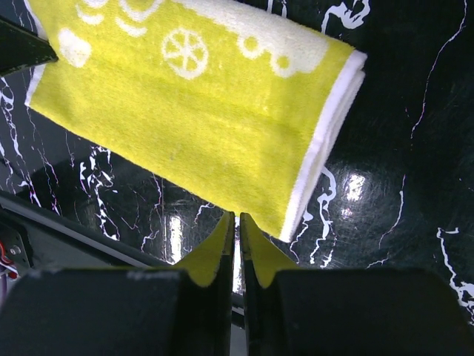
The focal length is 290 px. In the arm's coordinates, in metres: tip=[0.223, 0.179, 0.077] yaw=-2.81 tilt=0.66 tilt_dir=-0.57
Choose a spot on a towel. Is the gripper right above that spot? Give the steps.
Towel: pixel (221, 96)
Where the gripper would land: (270, 184)
Offset right in the image ≈ -0.036 m
Offset up in the image ≈ 0.056 m
Image right, in the arm's axes = (cos(yaw), sin(yaw)) = (cos(-2.81), sin(-2.81)) = (-0.946, -0.326)
Image up, in the arm's axes = (-sin(yaw), cos(yaw)) = (0.326, -0.946)
Move = offset right * image right + offset up * image up = -0.036 * (-0.946, -0.326) + 0.056 * (0.326, -0.946) = (0.052, -0.041) m
Target = tip + move = (0.223, 0.179) + (0.052, -0.041) = (0.275, 0.138) m
Length of the move = sqrt(0.052^2 + (-0.041)^2) = 0.066 m
Lined up (within 0.02 m)? 0.066 >= 0.02, so no
